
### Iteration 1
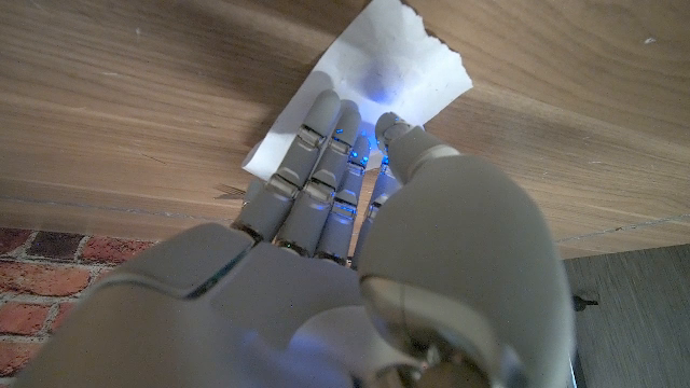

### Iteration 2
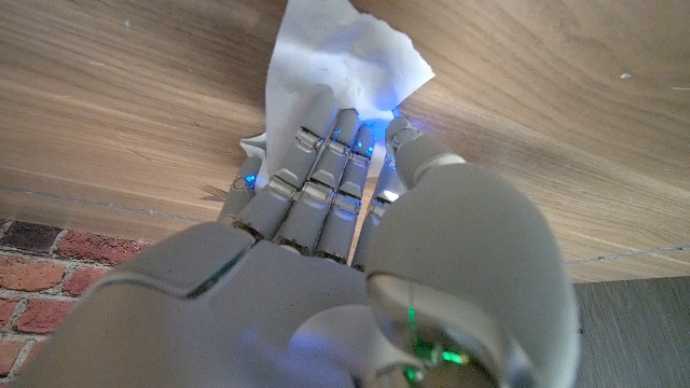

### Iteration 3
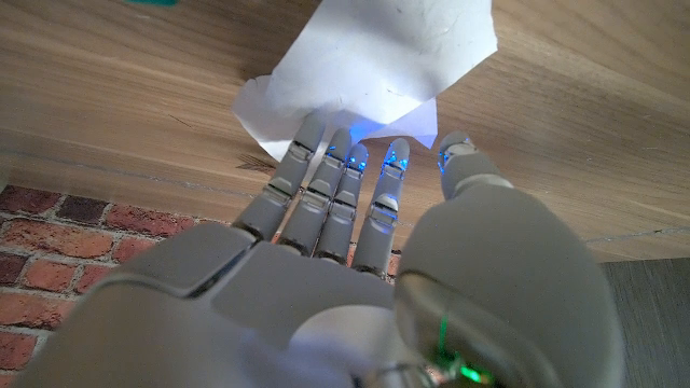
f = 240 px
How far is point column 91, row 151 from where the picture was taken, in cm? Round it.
32 centimetres
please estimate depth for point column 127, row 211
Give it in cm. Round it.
59 centimetres
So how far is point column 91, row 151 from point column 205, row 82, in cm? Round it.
27 centimetres
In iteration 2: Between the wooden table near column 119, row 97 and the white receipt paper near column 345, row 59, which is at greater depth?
The wooden table
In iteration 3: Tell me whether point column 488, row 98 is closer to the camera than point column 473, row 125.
Yes
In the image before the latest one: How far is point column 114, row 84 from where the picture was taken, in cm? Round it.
16 centimetres
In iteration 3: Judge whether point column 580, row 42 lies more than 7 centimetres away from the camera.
Yes
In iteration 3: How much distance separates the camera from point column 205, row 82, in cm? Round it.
18 centimetres
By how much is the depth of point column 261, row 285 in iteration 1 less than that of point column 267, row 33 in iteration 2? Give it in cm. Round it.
6 centimetres
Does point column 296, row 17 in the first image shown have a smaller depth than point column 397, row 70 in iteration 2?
Yes
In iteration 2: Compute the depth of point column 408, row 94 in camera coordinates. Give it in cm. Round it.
15 centimetres
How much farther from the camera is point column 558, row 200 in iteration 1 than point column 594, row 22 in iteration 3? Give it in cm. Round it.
19 centimetres
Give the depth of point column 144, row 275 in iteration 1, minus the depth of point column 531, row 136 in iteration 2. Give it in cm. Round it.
-12 centimetres
